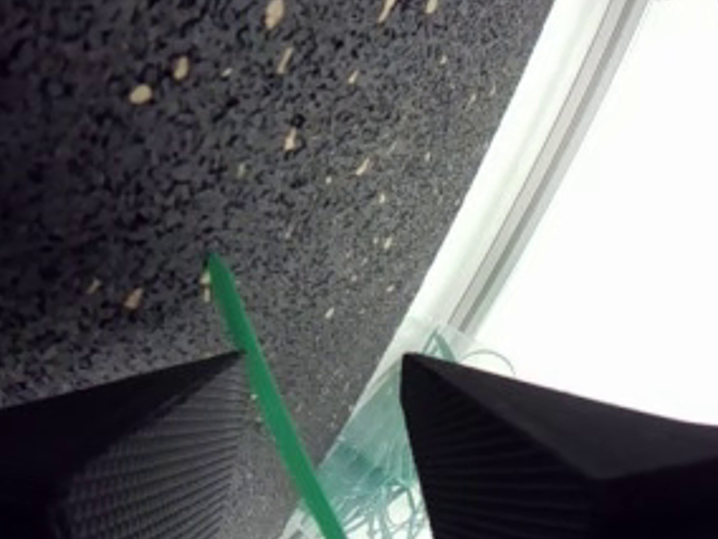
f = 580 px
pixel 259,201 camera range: 12.0cm
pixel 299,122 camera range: 11.6cm
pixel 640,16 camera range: 50.6cm
